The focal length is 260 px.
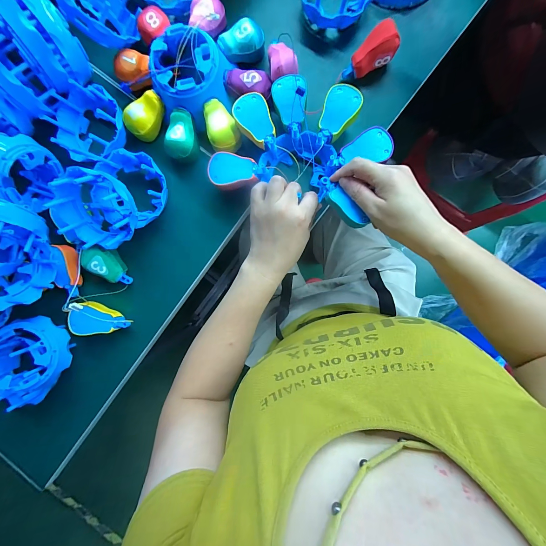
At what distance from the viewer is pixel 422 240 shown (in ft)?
0.902

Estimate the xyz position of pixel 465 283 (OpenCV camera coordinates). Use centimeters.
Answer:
(21.1, 1.2, 28.3)

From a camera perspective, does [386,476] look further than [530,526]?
Yes

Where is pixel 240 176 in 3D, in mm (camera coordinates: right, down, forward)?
(-44, -132, 353)

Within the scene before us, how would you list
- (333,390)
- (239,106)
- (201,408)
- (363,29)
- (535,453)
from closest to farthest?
(535,453), (333,390), (201,408), (239,106), (363,29)

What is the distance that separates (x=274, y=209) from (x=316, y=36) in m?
0.307

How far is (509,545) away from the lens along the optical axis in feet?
0.446

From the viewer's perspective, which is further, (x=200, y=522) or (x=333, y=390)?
(x=333, y=390)

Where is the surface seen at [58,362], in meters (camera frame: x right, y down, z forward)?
(-0.310, 0.130, 0.379)

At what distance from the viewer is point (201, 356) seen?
0.331 m

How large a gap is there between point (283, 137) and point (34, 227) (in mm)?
362

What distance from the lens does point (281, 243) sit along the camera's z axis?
323 mm

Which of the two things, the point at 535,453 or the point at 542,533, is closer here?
the point at 542,533

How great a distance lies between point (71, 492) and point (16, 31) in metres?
1.676

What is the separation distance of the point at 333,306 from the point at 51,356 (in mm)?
428

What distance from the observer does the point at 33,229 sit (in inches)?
13.62

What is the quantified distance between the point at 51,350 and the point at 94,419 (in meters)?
0.137

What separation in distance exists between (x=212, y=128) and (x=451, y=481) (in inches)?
17.11

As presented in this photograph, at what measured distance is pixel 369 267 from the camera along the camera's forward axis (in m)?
0.543

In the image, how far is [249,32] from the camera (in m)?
0.360

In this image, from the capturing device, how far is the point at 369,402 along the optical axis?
0.693 feet

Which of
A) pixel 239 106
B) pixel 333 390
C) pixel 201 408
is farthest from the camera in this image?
pixel 239 106

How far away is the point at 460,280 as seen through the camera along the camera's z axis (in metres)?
0.284
